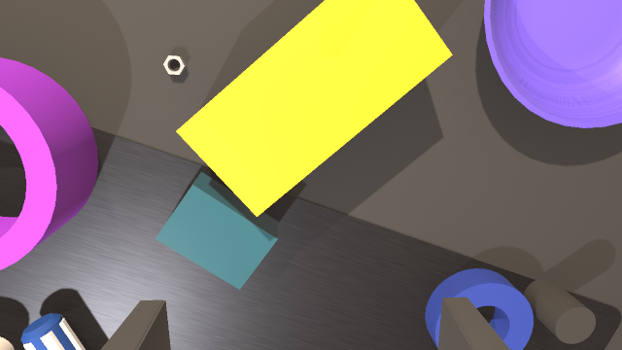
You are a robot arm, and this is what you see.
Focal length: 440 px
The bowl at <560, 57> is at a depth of 25 cm.
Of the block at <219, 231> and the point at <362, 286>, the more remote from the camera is the point at <362, 286>.
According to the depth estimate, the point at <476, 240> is 28 cm from the camera.
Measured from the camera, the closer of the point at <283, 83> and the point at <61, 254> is the point at <283, 83>.
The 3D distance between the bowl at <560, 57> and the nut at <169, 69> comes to 22 cm.
